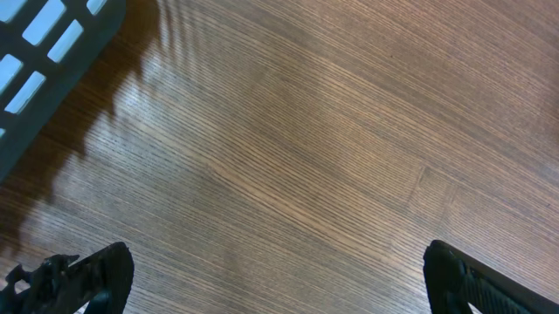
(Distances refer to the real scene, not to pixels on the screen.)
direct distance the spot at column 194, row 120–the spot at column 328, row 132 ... 4.3 inches.
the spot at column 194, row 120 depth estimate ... 8.7 inches.
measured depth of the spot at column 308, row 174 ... 9.1 inches.
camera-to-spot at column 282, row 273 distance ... 8.6 inches.
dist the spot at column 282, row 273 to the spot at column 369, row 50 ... 8.1 inches.
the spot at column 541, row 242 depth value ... 10.3 inches.
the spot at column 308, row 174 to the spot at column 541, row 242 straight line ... 9.1 inches.
